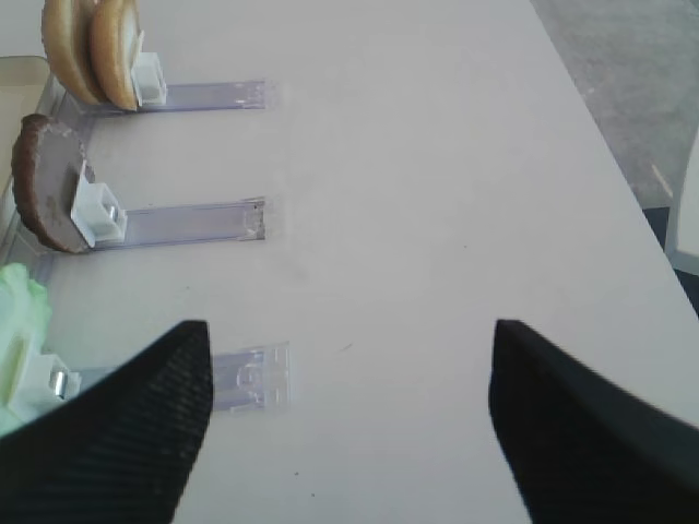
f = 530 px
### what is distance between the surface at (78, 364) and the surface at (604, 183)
Roughly 40.4 cm.

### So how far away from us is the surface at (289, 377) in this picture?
Close to 32.9 cm.

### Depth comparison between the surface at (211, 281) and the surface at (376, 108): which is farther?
The surface at (376, 108).

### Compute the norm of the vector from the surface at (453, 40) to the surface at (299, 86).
Around 17.1 cm.

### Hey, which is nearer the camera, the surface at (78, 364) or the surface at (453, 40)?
Closer: the surface at (78, 364)

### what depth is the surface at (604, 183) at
That's 43.2 cm.

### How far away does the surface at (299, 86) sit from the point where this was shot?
Estimated at 50.0 cm.

